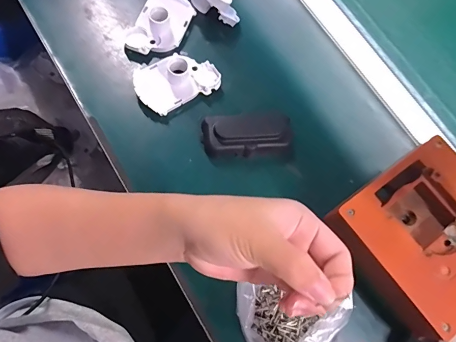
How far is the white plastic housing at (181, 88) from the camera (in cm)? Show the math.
Opposite edges: (139, 100), (213, 64)
True size ≈ 10.3 cm
Size in pixels = √((213 − 139)² + (100 − 64)²) = 82 px
Focal length ≈ 350 px
Distance from the camera = focal length × true size ÷ size in pixels = 350 × 10.3 ÷ 82 = 44.0 cm
